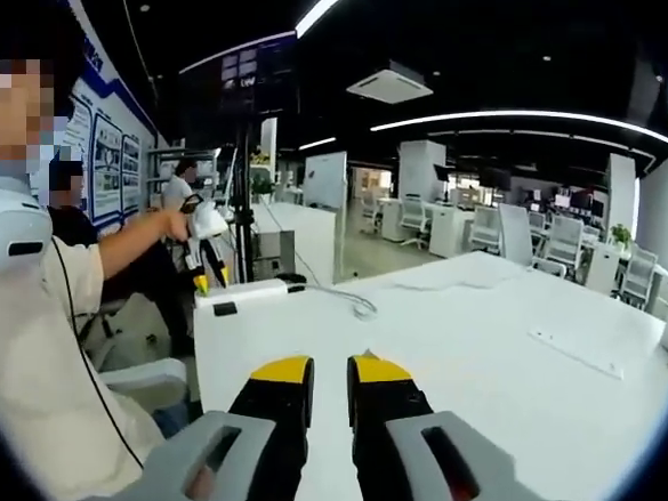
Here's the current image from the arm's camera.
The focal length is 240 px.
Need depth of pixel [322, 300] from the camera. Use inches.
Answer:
21.3 inches, roughly.
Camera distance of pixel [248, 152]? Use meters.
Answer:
Somewhere near 0.919 meters.
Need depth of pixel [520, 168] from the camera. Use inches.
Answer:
The depth is 150.0 inches.
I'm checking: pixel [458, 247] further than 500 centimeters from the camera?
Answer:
No.
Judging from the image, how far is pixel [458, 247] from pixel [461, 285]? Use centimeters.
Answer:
~326.1 centimeters
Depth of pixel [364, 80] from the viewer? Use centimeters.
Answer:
253.2 centimeters, roughly.
